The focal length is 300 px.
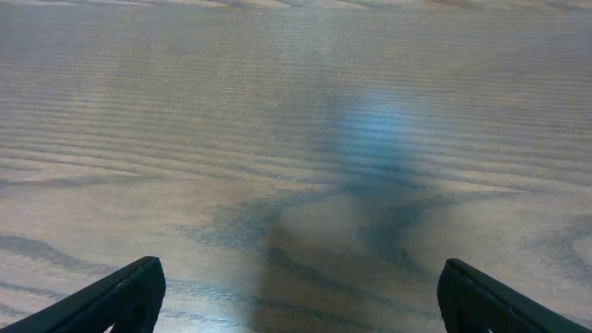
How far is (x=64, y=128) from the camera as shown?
23.8cm

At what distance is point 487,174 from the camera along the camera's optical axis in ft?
0.680

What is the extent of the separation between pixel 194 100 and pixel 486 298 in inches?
9.14

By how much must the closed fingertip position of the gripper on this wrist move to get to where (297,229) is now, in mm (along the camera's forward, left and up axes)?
(102, 0, -7)

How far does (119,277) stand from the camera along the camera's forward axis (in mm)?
76

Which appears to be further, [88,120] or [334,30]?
[334,30]

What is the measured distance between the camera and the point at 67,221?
20.5 cm

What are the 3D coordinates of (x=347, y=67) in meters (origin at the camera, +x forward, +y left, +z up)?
(0.251, -0.041, 0.083)

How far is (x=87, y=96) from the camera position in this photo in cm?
25.0

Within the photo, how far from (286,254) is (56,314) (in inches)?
5.52

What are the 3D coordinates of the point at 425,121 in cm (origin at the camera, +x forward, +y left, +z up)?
(22.7, -9.6, 3.4)

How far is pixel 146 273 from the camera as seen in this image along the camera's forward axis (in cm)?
8.6

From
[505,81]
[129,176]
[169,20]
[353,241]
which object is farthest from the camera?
[169,20]

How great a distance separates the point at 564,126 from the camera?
0.220 metres

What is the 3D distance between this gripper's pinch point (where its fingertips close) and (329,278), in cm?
9.7

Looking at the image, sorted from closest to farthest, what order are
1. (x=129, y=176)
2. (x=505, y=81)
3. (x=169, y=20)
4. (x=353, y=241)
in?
(x=353, y=241) → (x=129, y=176) → (x=505, y=81) → (x=169, y=20)

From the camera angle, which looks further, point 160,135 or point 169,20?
point 169,20

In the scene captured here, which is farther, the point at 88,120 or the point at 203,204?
the point at 88,120

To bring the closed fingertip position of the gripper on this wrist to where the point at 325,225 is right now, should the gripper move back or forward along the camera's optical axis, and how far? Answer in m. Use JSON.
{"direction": "forward", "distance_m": 0.102}

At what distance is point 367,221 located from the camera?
0.647 ft

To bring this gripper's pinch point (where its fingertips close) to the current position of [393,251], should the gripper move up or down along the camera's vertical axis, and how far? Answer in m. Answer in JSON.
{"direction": "down", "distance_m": 0.019}

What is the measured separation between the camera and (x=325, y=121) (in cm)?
23.0

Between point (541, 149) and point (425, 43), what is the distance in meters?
0.123

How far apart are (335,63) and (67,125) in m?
0.224

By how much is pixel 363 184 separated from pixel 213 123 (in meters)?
0.123

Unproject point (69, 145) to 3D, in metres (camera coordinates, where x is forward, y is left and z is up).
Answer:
(0.231, 0.178, 0.017)

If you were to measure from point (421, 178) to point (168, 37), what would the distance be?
0.251m
